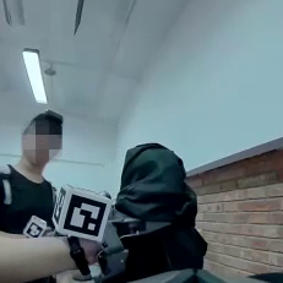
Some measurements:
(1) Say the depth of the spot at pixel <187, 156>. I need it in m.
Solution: 1.065 m
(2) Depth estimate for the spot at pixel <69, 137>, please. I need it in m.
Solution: 3.323 m
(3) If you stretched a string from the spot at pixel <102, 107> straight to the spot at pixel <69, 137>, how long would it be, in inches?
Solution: 30.2 in
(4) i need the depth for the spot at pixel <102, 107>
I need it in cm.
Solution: 332.7 cm
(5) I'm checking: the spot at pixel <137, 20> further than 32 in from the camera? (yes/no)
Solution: yes
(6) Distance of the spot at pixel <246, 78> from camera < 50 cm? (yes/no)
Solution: no
